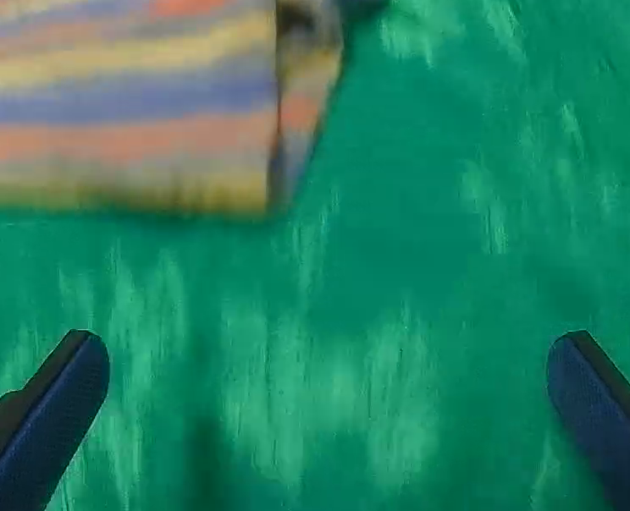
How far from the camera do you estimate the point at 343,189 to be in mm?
170

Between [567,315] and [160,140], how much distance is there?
15.6 cm

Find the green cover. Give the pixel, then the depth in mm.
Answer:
[616, 128], 159 mm

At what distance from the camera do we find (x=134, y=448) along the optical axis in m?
0.140

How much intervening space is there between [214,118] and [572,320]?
144 millimetres

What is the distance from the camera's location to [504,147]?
0.165m

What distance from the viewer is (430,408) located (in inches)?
5.22

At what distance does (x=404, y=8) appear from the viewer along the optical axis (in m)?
0.210

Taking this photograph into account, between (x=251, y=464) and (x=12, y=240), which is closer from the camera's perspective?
(x=251, y=464)

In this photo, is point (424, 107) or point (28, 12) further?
point (28, 12)

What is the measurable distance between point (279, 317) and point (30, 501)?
9.4cm

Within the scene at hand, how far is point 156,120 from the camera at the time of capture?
0.197 metres

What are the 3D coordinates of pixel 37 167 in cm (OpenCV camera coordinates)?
(-11.9, -3.4, 19.8)

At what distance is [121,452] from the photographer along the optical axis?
0.461 feet

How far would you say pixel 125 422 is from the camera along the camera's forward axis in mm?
145

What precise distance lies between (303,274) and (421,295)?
1.41 inches

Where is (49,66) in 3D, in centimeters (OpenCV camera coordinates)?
(-14.1, -9.5, 23.5)

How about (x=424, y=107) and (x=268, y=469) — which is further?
(x=424, y=107)
